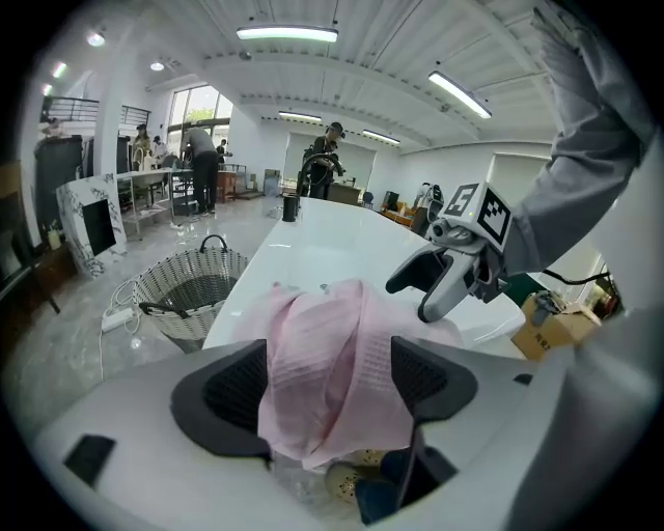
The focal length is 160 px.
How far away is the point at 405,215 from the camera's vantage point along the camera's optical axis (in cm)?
365.2

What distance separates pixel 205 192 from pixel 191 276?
254.3cm

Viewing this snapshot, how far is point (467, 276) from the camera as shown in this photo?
125mm

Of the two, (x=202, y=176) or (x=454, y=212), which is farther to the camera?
(x=202, y=176)

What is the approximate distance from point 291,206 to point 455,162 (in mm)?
4869

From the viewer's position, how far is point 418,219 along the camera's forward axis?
271.7 centimetres

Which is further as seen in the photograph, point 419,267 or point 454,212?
point 419,267

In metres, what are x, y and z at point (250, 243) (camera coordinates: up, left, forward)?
(0.244, 0.916, 1.636)

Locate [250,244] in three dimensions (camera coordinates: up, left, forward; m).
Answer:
(0.228, 0.900, 1.609)

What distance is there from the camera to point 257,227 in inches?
84.00

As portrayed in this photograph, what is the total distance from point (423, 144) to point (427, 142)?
6.53 inches

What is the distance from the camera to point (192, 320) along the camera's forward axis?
0.300 meters

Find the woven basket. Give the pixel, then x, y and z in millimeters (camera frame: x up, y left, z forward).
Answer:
(191, 295), at (-140, 649, 573)

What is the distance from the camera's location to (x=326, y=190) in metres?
2.173

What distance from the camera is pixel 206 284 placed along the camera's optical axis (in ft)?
2.021

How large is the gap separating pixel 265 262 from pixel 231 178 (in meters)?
4.423

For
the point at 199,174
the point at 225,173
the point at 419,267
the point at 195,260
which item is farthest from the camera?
the point at 225,173

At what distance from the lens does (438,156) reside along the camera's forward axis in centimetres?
351.3
